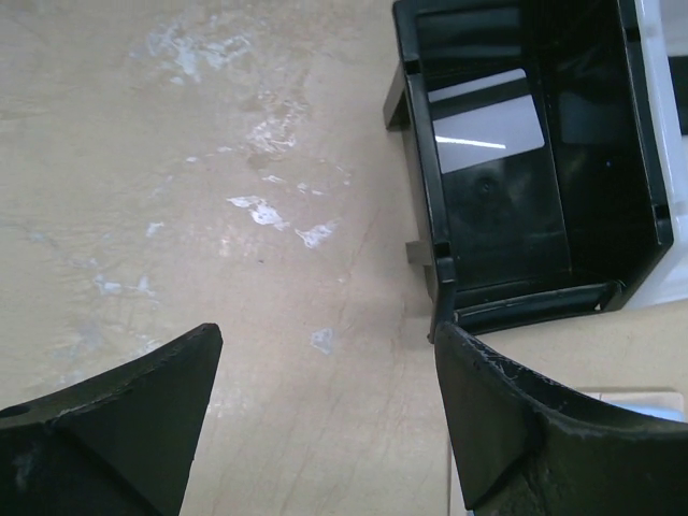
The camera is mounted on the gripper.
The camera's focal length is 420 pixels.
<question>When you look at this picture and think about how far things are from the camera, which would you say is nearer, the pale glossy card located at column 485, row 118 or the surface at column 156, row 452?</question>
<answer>the surface at column 156, row 452</answer>
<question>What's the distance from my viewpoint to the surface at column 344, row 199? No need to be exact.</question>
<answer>roughly 28 cm</answer>
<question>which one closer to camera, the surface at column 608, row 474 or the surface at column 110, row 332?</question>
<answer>the surface at column 608, row 474</answer>
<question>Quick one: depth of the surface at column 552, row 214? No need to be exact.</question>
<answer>roughly 28 cm</answer>
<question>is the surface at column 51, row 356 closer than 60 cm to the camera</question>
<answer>yes</answer>
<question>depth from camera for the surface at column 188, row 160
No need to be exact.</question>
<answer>roughly 27 cm</answer>
